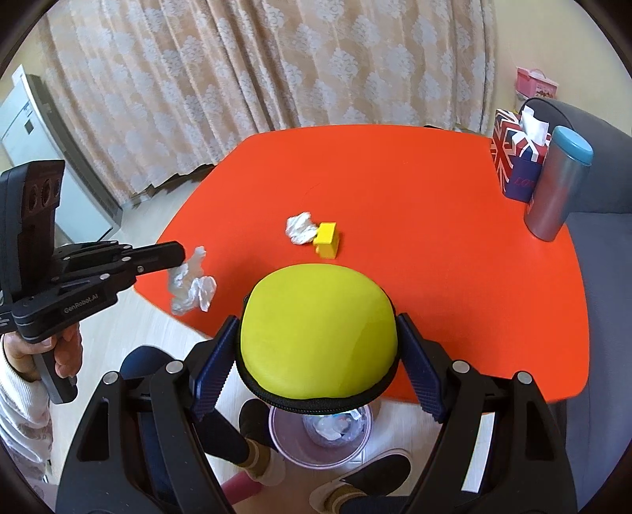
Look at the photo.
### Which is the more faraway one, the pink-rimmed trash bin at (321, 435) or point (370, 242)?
The pink-rimmed trash bin at (321, 435)

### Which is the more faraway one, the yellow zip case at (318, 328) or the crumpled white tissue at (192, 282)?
The crumpled white tissue

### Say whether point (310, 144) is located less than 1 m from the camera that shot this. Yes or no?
Yes

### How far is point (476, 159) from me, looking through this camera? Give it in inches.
~14.3 in

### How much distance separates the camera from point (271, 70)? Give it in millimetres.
~905 mm

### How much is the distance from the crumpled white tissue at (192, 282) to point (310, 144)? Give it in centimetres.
~42.6 cm

